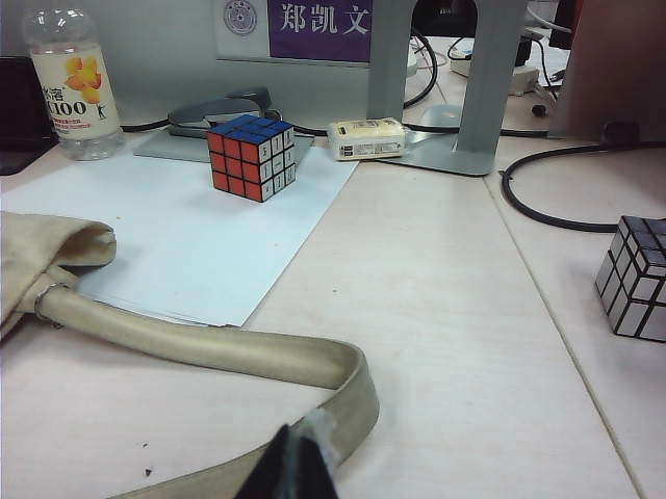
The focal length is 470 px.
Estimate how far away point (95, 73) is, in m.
0.469
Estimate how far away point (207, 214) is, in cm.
41.5
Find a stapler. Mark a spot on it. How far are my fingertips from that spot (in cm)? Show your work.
Where the fingertips would meet: at (294, 432), depth: about 9.6 cm
Stapler: at (190, 120), depth: about 54.6 cm
Ahead = object depth - fingertip depth = 54.6 - 9.6 = 45.0 cm
Right of the fingertips: about -16.1 cm
Down from the fingertips: about -18.4 cm
Straight-line distance = sqrt(ahead^2 + right^2 + down^2) = sqrt(45.0^2 + (-16.1)^2 + (-18.4)^2) = 51.2 cm
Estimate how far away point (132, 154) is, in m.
0.518
